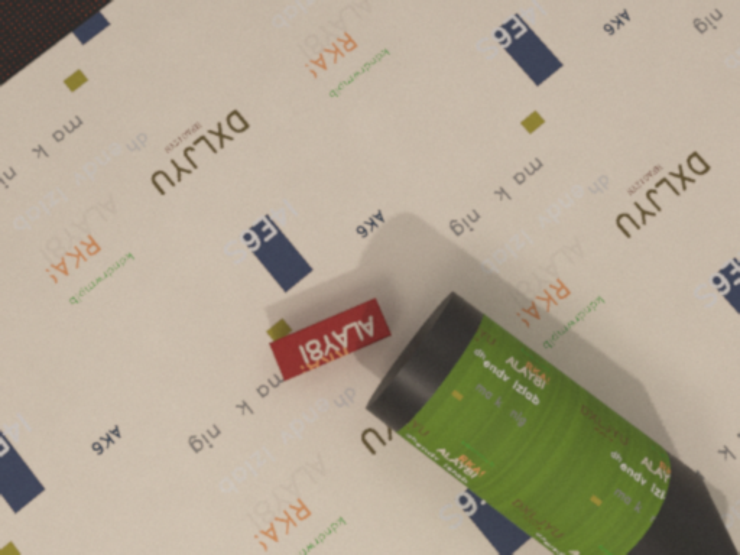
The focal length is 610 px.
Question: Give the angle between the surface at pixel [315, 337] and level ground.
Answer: Approximately 0°

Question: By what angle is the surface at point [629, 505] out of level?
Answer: Approximately 5°

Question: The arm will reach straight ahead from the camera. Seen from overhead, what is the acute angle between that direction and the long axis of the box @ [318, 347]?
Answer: Approximately 66°

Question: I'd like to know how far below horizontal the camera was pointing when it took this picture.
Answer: Approximately 85°

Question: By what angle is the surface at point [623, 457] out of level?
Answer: Approximately 31°

